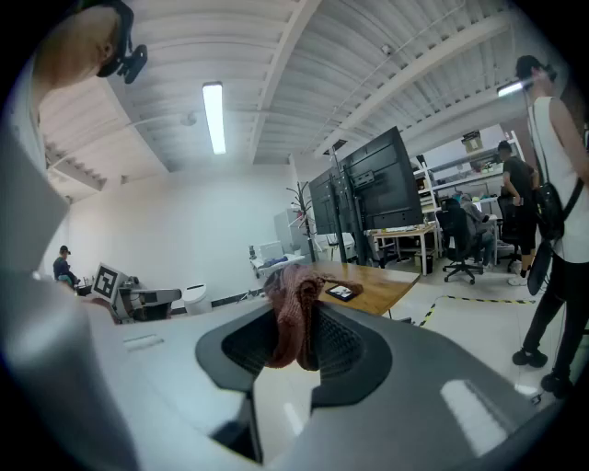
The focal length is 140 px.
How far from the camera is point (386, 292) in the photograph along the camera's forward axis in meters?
0.55

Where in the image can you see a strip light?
(213, 114)

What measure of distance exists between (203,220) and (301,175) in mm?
2244

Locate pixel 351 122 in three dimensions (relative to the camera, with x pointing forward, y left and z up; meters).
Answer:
(1.940, -0.947, 1.949)

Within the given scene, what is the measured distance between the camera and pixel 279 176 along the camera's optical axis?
9.919 feet

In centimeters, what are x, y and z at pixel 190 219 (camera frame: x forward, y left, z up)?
(219.4, 197.4, 28.0)

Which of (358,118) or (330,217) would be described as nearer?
(330,217)

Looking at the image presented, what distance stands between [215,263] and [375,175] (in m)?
2.70

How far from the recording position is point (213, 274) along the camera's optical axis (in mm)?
2279

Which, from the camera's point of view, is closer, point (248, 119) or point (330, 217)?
point (330, 217)

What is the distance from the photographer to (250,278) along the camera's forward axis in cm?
254.2

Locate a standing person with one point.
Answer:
[563,138]

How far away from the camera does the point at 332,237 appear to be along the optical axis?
2.79m

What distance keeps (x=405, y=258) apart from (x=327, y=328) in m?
3.46

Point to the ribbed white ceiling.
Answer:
(369, 56)

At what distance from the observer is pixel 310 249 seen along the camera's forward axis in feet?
5.95

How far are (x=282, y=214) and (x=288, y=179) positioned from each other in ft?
3.79

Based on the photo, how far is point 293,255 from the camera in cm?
204.1

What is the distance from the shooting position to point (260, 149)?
2.55 m

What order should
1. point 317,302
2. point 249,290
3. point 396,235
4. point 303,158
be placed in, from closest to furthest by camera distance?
point 317,302
point 396,235
point 249,290
point 303,158
